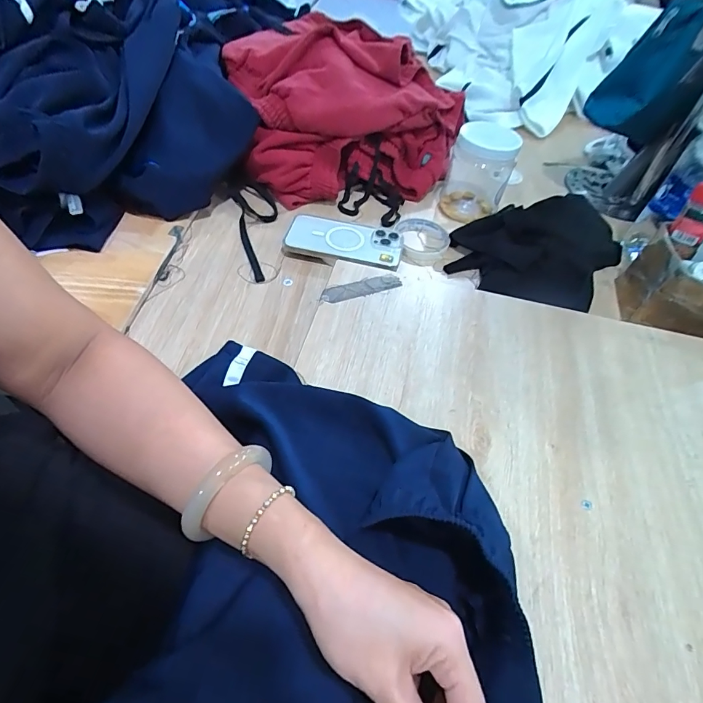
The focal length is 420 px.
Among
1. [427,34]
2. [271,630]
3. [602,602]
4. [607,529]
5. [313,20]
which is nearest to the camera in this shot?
[271,630]

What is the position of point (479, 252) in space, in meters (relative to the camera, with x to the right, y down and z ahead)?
(0.187, -0.145, 0.607)

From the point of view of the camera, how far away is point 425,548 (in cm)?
31.0

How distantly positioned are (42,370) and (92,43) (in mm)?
568

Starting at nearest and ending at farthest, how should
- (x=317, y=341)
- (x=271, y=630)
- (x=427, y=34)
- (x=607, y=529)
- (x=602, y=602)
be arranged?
1. (x=271, y=630)
2. (x=602, y=602)
3. (x=607, y=529)
4. (x=317, y=341)
5. (x=427, y=34)

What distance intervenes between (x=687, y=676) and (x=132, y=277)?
642 mm

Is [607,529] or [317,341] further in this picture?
[317,341]

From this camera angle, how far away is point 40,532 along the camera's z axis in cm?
32.2

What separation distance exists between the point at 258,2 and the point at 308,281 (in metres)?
0.70

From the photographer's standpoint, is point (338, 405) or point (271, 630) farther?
point (338, 405)

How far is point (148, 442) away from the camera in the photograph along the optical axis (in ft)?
0.89

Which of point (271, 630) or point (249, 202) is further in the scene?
point (249, 202)

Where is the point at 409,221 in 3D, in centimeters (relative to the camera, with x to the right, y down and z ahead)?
(9.0, -20.1, 64.3)

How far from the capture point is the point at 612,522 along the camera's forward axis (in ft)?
1.14

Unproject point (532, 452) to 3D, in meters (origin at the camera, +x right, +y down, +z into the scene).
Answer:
(0.167, 0.093, 0.383)

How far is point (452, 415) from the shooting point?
0.40 meters

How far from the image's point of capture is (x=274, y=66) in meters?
0.64

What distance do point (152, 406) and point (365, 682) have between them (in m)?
0.20

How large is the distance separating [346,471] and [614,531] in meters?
0.23

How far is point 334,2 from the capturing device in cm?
152.9

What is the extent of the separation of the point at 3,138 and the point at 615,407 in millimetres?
743

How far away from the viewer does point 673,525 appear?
349 millimetres

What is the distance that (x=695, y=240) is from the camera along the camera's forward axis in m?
0.51
